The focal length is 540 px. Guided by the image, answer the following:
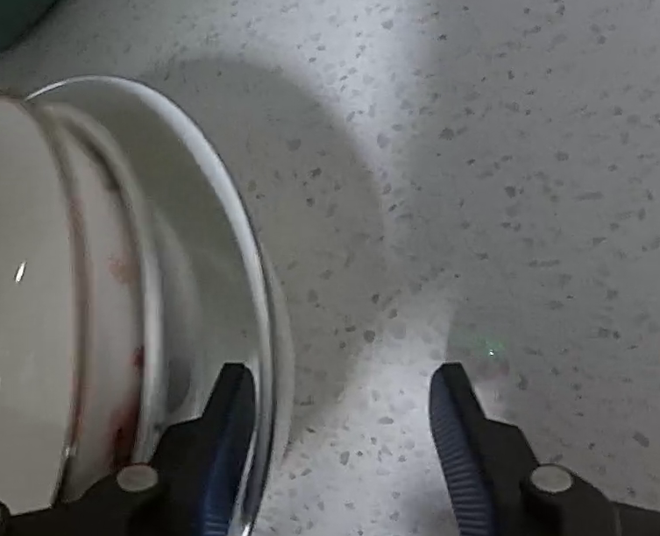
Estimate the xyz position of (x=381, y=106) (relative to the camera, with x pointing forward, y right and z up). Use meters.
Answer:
(0.150, 0.015, 0.047)

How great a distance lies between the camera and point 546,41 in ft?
0.433

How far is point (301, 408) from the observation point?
0.151 m

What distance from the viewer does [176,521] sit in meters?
0.070

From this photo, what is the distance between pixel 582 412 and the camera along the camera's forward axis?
11.9cm

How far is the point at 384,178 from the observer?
147 mm

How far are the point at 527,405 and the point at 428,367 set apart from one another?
28mm

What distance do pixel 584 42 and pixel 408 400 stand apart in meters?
0.110

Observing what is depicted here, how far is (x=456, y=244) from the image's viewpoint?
5.41 inches

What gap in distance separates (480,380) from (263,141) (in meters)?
0.098

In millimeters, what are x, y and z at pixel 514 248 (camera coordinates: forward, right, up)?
(131, 47, 5)

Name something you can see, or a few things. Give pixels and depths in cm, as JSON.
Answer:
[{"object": "white counter", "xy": [599, 74], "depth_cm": 12.5}]

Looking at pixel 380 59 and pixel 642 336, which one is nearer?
pixel 642 336

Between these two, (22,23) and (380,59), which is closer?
(380,59)

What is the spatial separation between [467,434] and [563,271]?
0.193 ft

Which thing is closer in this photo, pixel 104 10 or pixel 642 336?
pixel 642 336

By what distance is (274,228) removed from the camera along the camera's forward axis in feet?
0.528

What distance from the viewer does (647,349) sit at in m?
0.114
